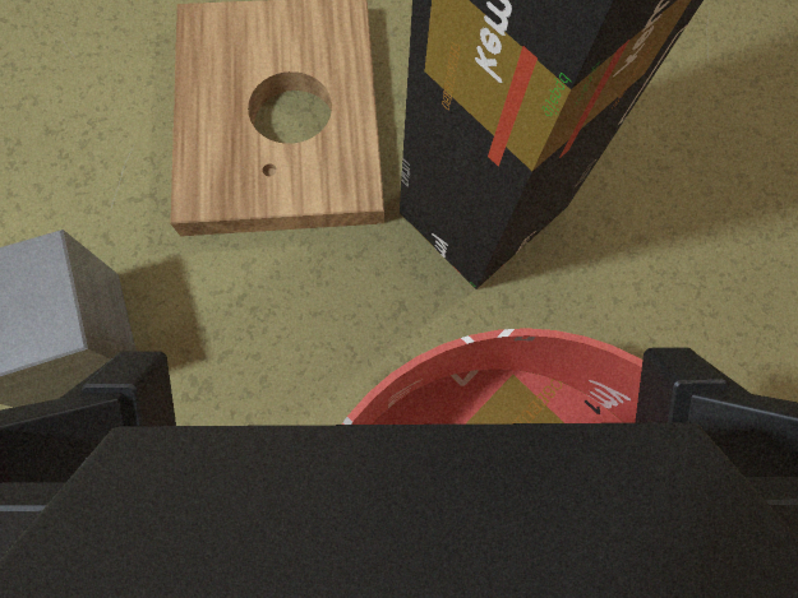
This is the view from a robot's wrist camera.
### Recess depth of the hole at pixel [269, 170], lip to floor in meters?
0.003

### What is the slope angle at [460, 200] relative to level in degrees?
90

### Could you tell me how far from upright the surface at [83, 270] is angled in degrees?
0

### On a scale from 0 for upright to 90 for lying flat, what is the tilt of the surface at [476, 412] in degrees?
90

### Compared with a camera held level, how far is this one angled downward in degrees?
73

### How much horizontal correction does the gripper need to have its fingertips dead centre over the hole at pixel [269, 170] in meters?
0.103

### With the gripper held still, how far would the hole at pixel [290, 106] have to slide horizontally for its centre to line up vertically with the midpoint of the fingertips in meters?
0.125

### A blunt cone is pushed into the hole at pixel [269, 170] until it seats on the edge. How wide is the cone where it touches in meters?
0.005

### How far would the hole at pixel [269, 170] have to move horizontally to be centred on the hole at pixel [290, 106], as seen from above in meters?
0.027

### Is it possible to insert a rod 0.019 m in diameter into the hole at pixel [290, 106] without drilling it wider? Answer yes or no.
yes

